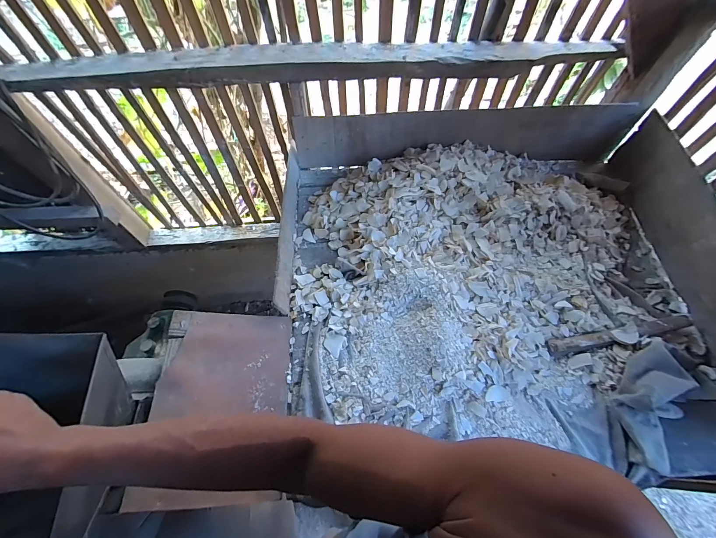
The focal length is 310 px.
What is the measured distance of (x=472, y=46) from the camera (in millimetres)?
725

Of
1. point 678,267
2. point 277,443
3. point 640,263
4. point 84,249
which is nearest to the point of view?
point 277,443

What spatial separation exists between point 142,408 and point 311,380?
28.3 centimetres

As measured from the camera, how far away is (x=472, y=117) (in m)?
0.794

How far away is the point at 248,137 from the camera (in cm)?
92.7

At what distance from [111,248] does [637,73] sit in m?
1.678

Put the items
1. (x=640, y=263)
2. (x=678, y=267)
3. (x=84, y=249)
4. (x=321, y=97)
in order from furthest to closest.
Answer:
(x=84, y=249)
(x=321, y=97)
(x=640, y=263)
(x=678, y=267)

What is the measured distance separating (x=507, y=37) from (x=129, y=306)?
5.362ft

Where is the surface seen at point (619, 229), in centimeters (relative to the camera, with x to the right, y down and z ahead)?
(60.7, -9.2, 72.7)

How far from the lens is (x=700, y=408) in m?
0.526

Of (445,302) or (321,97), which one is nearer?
(445,302)

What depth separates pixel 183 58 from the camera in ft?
2.262

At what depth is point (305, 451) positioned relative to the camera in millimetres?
314

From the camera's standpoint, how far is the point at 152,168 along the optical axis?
100.9 cm

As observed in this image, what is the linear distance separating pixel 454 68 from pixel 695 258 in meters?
0.615

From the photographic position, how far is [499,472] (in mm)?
207

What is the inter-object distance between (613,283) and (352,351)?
0.571 metres

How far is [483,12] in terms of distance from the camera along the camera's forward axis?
0.684 metres

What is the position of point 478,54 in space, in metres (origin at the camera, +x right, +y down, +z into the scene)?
(0.274, -0.487, 0.713)

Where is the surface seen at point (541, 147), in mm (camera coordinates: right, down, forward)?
(510, -336, 872)

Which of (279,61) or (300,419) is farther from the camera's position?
(279,61)

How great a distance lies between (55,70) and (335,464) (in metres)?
0.952

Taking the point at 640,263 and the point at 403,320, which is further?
the point at 640,263
